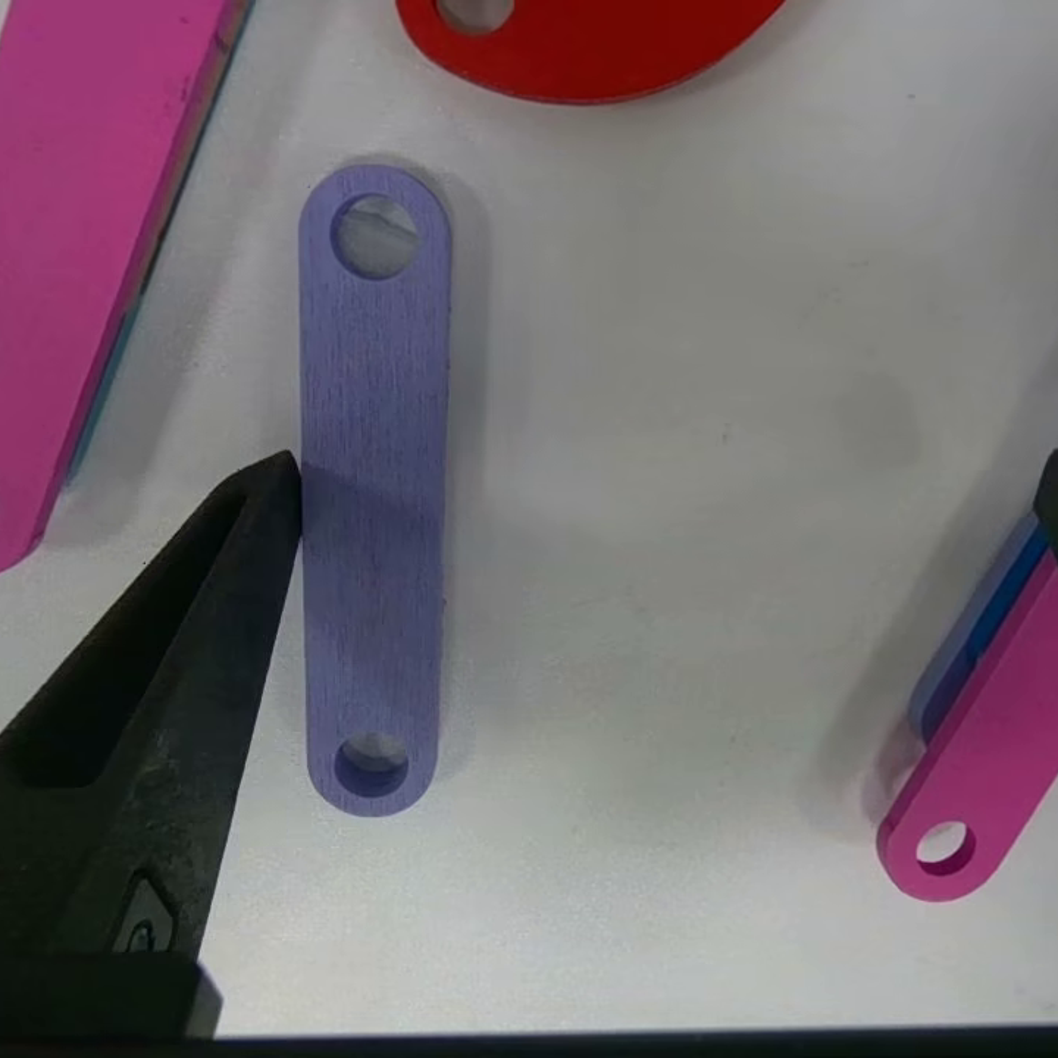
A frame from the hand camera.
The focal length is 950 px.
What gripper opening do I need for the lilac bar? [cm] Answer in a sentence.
The real width of the lilac bar is roughly 1.8 centimeters.
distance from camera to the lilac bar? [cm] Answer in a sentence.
The camera is separated from the lilac bar by 12.1 centimeters.
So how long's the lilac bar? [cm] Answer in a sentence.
The longest measurement of the lilac bar is around 8.6 centimeters.
